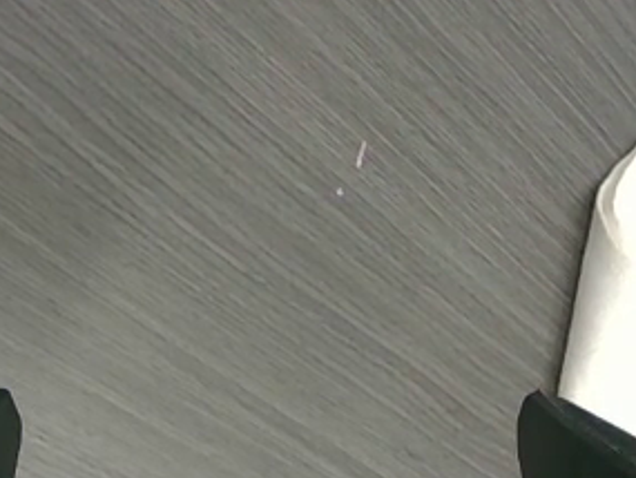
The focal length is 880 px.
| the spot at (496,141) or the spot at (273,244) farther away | spot at (496,141) |
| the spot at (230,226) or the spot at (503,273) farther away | spot at (503,273) |
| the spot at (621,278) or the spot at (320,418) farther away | spot at (621,278) |
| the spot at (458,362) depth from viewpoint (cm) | 38.2 |
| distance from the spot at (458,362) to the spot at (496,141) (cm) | 9.7 |
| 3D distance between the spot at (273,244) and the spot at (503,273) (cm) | 11.6 |
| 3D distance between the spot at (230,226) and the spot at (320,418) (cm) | 8.7 |
